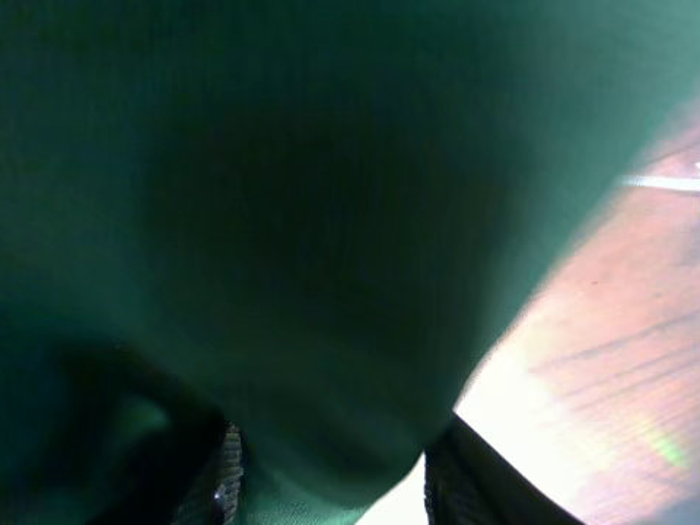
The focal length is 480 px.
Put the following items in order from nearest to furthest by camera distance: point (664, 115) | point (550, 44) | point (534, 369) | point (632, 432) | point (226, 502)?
point (226, 502), point (550, 44), point (664, 115), point (534, 369), point (632, 432)

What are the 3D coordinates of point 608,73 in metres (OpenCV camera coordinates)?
(0.087, -0.063, 0.163)

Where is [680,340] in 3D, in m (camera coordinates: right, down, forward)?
(0.150, 0.036, 0.223)

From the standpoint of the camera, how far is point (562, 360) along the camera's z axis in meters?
0.208

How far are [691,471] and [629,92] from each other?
212 mm

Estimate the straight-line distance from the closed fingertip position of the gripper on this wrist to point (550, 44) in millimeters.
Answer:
137

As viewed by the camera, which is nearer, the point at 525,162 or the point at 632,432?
the point at 525,162

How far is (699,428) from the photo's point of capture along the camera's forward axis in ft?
0.819

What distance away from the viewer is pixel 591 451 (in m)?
0.234

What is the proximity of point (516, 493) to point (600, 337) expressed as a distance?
168 mm

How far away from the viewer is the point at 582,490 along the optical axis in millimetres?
243

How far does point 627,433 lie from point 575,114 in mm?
163

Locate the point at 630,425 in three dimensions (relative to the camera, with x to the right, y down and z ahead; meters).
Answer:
(0.135, 0.078, 0.235)

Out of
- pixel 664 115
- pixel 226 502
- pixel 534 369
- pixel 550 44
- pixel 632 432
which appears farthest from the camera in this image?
pixel 632 432

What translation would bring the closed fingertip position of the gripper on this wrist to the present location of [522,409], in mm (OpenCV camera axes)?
(82, 30, 116)

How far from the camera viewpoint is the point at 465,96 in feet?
0.488

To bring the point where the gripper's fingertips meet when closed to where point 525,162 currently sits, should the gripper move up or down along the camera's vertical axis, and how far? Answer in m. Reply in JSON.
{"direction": "up", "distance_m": 0.068}

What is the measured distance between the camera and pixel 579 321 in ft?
0.664

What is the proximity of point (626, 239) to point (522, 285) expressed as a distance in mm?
47

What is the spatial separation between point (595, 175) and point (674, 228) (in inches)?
1.96

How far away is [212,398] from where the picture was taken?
0.427ft

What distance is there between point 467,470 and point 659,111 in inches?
6.49

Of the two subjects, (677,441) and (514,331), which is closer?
(514,331)

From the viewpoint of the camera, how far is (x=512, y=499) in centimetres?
6.2

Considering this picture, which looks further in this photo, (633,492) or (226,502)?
(633,492)

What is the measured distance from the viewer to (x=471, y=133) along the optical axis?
0.508 ft
